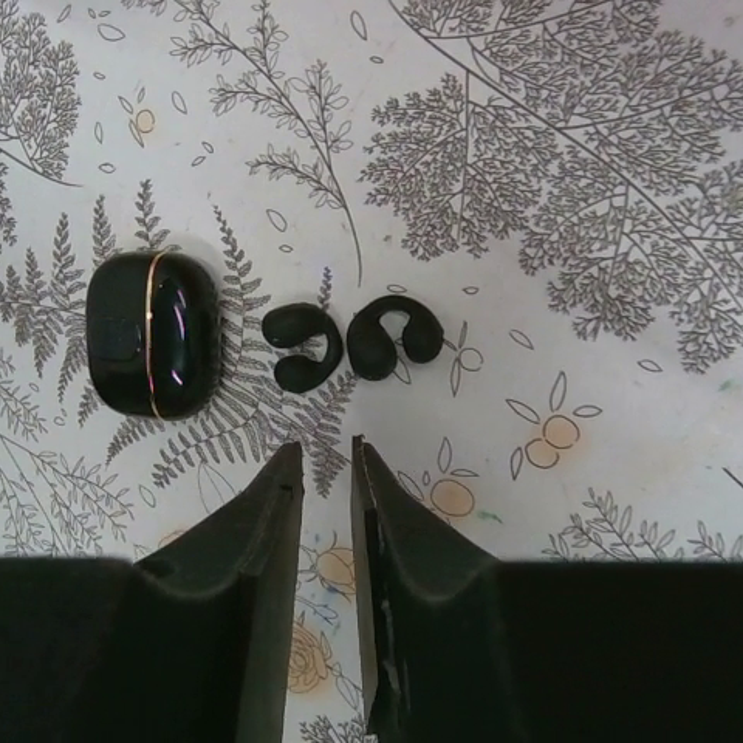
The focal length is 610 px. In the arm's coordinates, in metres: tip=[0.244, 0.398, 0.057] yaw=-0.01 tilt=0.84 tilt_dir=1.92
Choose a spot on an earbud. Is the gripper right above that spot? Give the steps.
Earbud: at (294, 324)
Spot straight below the gripper: (375, 428)
Error right in the image ~ -0.020 m
Error up in the image ~ 0.032 m
Image right, in the arm's axes = (cos(yaw), sin(yaw)) = (cos(-0.01), sin(-0.01)) = (1.000, -0.010)
Image up, in the arm's axes = (-sin(yaw), cos(yaw)) = (0.010, 1.000)
Move = error right * image right + error up * image up = -0.020 * (1.000, -0.010) + 0.032 * (0.010, 1.000) = (-0.020, 0.032) m
Target = tip + move = (0.244, 0.398) + (-0.020, 0.032) = (0.224, 0.430) m
Length of the move = sqrt((-0.020)**2 + 0.032**2) = 0.038 m
Lined up (within 0.02 m)? 0.038 >= 0.02, so no
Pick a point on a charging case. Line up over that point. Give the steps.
Charging case: at (154, 318)
Spot straight below the gripper: (375, 428)
Error right in the image ~ -0.061 m
Error up in the image ~ 0.034 m
Image right, in the arm's axes = (cos(yaw), sin(yaw)) = (cos(-0.01), sin(-0.01)) = (1.000, -0.010)
Image up, in the arm's axes = (-sin(yaw), cos(yaw)) = (0.010, 1.000)
Move = error right * image right + error up * image up = -0.061 * (1.000, -0.010) + 0.034 * (0.010, 1.000) = (-0.061, 0.035) m
Target = tip + move = (0.244, 0.398) + (-0.061, 0.035) = (0.183, 0.433) m
Length of the move = sqrt((-0.061)**2 + 0.035**2) = 0.070 m
Lined up to begin with (within 0.02 m)? 0.070 >= 0.02, so no
